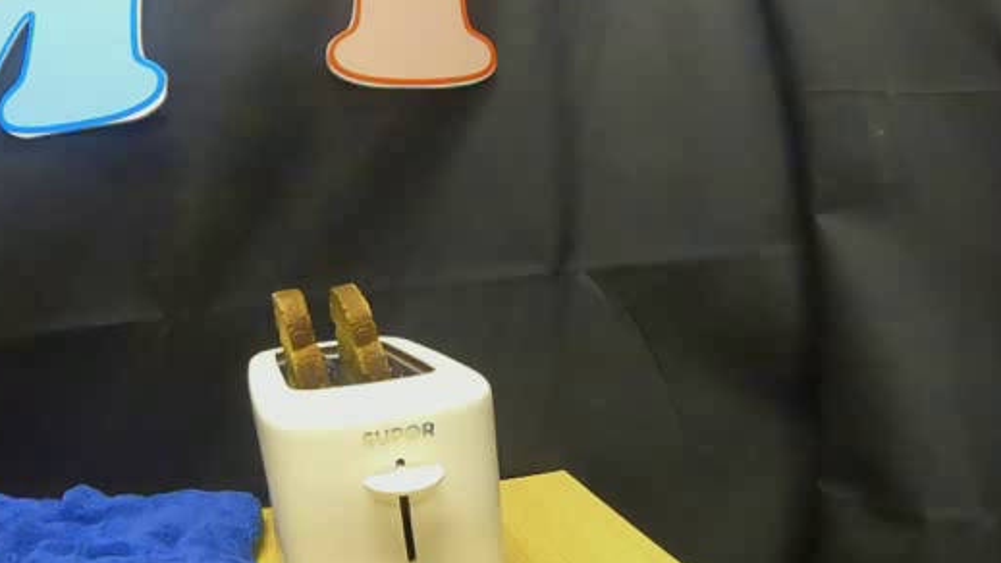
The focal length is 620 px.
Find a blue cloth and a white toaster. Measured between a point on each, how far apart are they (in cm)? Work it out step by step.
Blue cloth: pixel (89, 560), depth ≈ 32.6 cm
White toaster: pixel (380, 448), depth ≈ 26.8 cm
Gap across the image ≈ 22.6 cm
Depth gap = 32.6 - 26.8 = 5.8 cm
Total distance = √(gap across the image² + depth gap²) = √(22.6² + 5.8²) = 23.3 cm
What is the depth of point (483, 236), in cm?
51.7
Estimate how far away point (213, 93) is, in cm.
43.0
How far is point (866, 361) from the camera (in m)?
0.371
